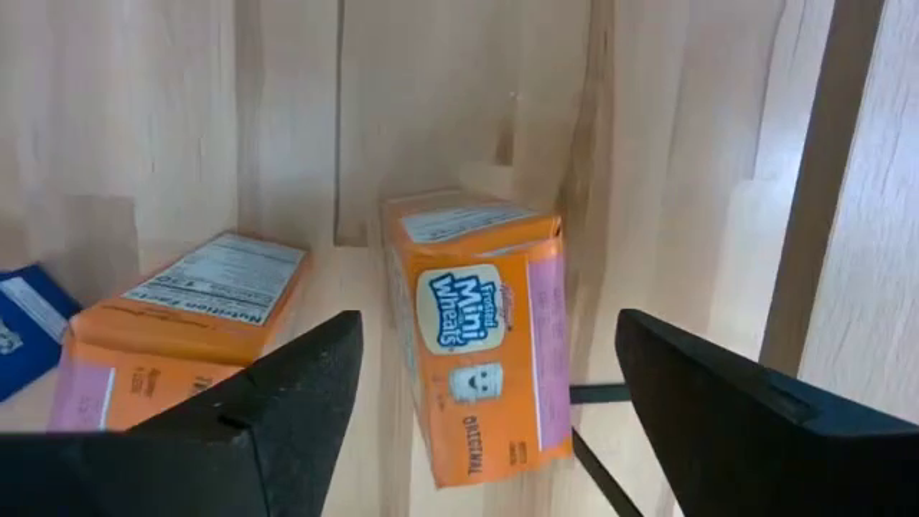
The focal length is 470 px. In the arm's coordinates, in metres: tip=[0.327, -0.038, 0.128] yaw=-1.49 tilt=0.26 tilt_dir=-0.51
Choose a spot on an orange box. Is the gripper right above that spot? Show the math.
Orange box: pixel (474, 249)
Where the gripper would land: (493, 324)
Gap right in the image ≈ -0.004 m
Gap up in the image ≈ 0.019 m
Image right, in the arm's axes = (cos(yaw), sin(yaw)) = (cos(-1.49), sin(-1.49)) = (0.081, -0.997)
Image up, in the arm's axes = (-sin(yaw), cos(yaw)) = (0.997, 0.081)
Move = gap right × image right + gap up × image up = -0.004 × (0.081, -0.997) + 0.019 × (0.997, 0.081) = (0.019, 0.006) m
New position = tip + move = (0.327, -0.038) + (0.019, 0.006) = (0.346, -0.032) m
Length of the move = √(0.019² + 0.006²) = 0.01992 m
Lined up (within 0.02 m)? 0.01992 < 0.02, so yes
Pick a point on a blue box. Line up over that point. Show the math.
Blue box: pixel (39, 308)
Where the gripper would land: (493, 324)
Gap right in the image ≈ -0.168 m
Gap up in the image ≈ -0.014 m (measured in the arm's xy plane; from this camera angle, the point appears above the landing spot)
Image right, in the arm's axes = (cos(yaw), sin(yaw)) = (cos(-1.49), sin(-1.49)) = (0.081, -0.997)
Image up, in the arm's axes = (-sin(yaw), cos(yaw)) = (0.997, 0.081)
Move = gap right × image right + gap up × image up = -0.168 × (0.081, -0.997) + (-0.014) × (0.997, 0.081) = (-0.028, 0.166) m
New position = tip + move = (0.327, -0.038) + (-0.028, 0.166) = (0.299, 0.128) m
Length of the move = √((-0.028)² + 0.166²) = 0.168 m
Lined up already (within 0.02 m)? 0.168 ≥ 0.02, so no
